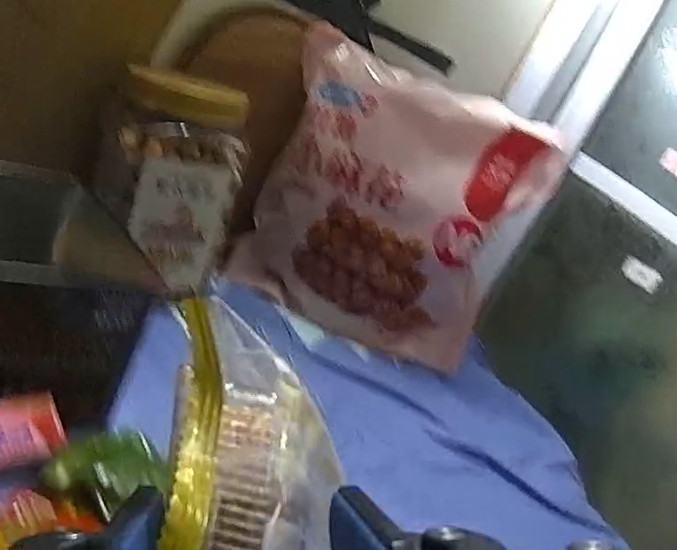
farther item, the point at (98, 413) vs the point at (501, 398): The point at (501, 398).
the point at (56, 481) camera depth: 24.1 cm.
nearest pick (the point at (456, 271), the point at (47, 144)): The point at (47, 144).
